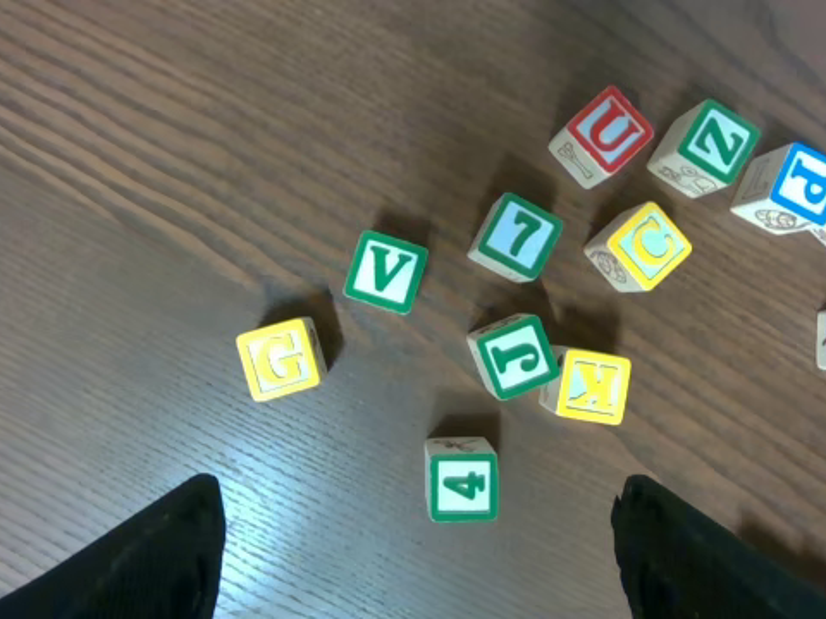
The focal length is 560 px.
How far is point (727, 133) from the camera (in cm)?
25.0
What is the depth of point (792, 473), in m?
0.283
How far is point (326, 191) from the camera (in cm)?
27.2
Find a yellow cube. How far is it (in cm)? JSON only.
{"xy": [279, 346], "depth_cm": 24.1}
